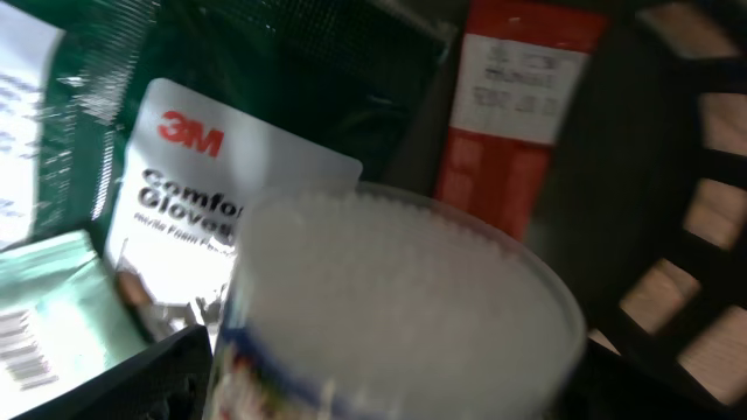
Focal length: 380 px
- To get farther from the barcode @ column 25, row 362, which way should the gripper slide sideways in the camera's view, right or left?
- Right.
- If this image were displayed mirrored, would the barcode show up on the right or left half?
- Right.
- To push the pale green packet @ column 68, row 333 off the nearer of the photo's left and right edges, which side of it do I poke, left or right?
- Right.
